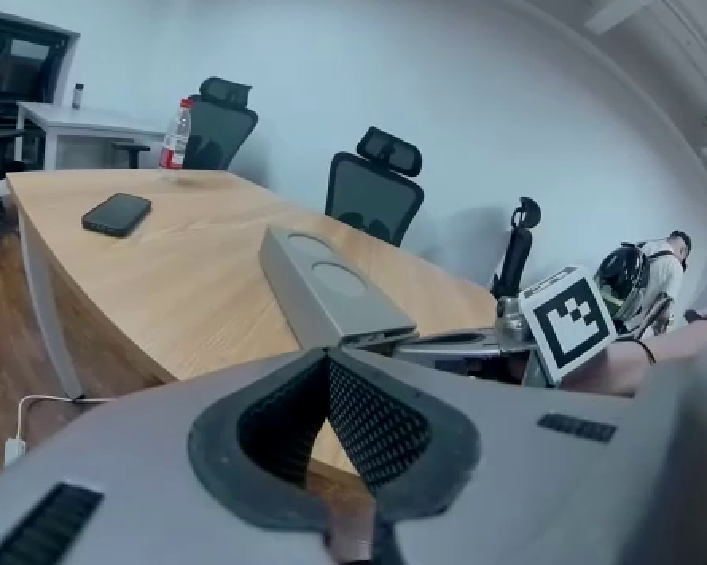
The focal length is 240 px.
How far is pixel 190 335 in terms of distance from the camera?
0.209 meters

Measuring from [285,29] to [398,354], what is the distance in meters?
2.139

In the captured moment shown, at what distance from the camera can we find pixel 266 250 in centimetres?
35.9

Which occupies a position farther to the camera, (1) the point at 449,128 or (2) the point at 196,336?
(1) the point at 449,128

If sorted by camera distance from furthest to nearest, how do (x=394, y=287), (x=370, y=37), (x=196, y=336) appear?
1. (x=370, y=37)
2. (x=394, y=287)
3. (x=196, y=336)

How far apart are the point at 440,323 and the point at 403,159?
93.9 centimetres

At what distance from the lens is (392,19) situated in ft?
3.453

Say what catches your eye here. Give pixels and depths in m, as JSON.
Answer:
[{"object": "box", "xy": [325, 282], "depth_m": 0.289}]

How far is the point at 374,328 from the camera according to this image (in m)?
0.246

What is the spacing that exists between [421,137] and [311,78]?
873 millimetres

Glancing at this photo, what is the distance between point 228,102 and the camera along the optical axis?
3.353ft

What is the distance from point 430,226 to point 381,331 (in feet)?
4.931

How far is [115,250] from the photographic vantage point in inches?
8.96

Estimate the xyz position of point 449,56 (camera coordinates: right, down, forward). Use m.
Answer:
(0.711, -1.453, 1.137)

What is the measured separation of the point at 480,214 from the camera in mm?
1540

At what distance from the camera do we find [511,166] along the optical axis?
1.397m

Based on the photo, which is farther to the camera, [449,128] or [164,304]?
[449,128]

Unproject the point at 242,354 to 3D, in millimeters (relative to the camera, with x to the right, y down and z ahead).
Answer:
(-108, 75, 227)
